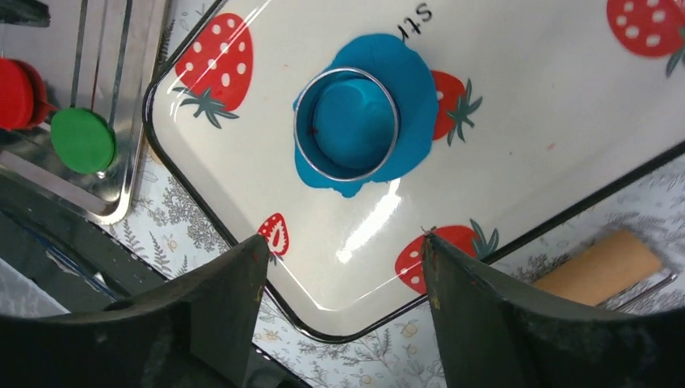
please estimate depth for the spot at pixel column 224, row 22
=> around 26.3 centimeters
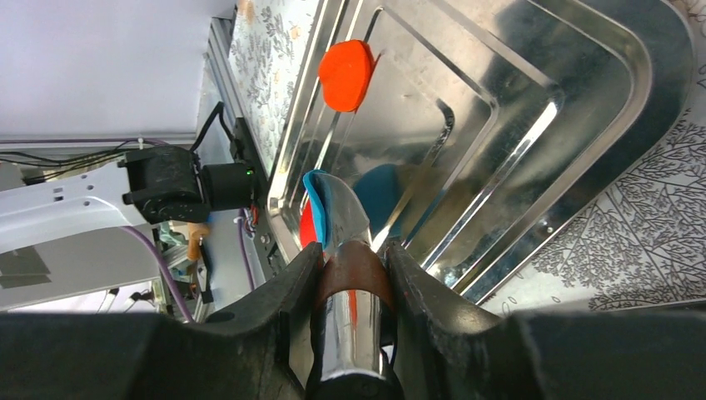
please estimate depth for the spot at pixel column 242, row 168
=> around 47.6 centimeters
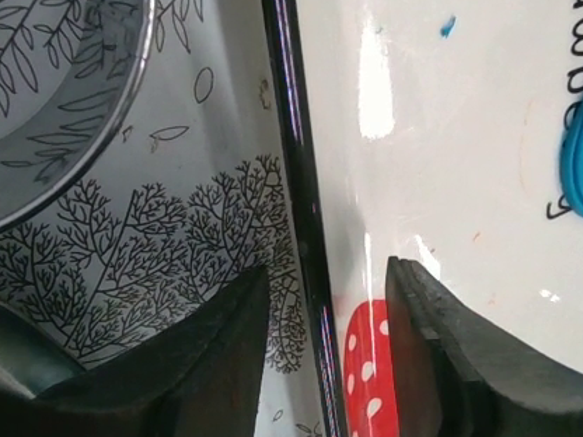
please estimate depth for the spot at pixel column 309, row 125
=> around 13.5 centimeters
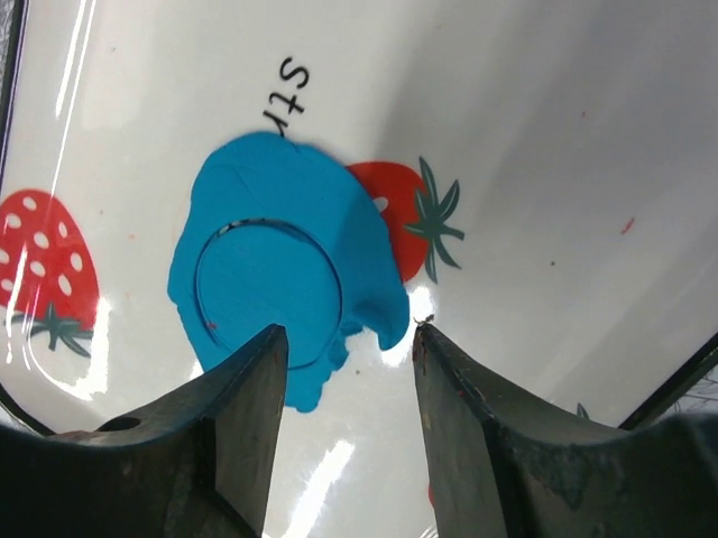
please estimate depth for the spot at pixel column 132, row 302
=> around 22.3 centimeters
